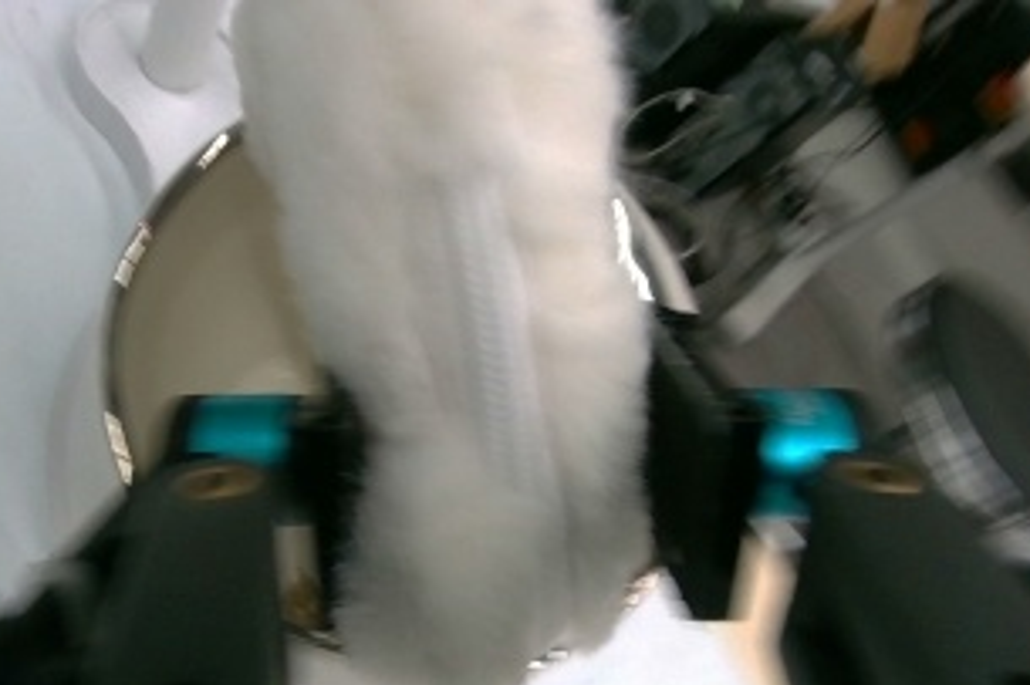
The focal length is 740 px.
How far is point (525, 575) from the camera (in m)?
0.093
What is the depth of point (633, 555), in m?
0.098
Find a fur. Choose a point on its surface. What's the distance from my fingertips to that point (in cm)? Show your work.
Where the fingertips would meet: at (502, 447), depth: about 11.2 cm
Fur: at (433, 106), depth: about 9.1 cm
Ahead = object depth - fingertip depth = 9.1 - 11.2 = -2.1 cm
Right of the fingertips: about -1.0 cm
Down from the fingertips: about -4.4 cm
Total distance = sqrt(ahead^2 + right^2 + down^2) = sqrt((-2.1)^2 + (-1.0)^2 + (-4.4)^2) = 5.0 cm
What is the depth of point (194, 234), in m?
0.156
